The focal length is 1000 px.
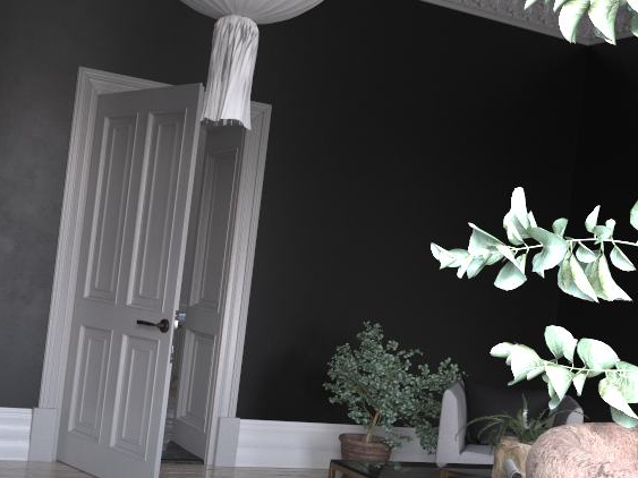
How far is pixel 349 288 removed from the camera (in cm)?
739

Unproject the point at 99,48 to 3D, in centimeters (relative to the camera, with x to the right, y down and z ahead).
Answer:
(-142, -123, 643)

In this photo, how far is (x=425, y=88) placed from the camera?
7689 millimetres

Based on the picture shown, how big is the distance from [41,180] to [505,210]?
3.71 m

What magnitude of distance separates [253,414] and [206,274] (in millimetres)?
1087

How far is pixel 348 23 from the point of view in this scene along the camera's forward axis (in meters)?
7.35

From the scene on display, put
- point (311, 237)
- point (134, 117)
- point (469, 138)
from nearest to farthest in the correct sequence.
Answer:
1. point (134, 117)
2. point (311, 237)
3. point (469, 138)

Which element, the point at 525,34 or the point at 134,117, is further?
the point at 525,34

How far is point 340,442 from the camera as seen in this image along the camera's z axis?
7.35 m

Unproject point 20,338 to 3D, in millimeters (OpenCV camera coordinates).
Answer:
(-1880, 625, 6207)

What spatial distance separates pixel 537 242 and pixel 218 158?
271cm

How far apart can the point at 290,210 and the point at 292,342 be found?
946 mm

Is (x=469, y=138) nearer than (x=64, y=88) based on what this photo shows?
No

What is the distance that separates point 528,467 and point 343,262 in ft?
22.4

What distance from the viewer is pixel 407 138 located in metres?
7.62

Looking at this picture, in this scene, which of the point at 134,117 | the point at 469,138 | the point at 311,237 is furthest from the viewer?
the point at 469,138

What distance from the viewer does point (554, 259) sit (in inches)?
19.7

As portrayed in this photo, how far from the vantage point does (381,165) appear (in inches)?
296

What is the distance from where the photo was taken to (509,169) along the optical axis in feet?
26.6

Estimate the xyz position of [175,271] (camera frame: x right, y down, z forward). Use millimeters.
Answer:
(-814, 182, 5638)

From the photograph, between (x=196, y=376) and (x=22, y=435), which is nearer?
(x=22, y=435)

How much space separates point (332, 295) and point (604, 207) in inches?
92.6

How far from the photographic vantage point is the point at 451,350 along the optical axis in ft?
25.8
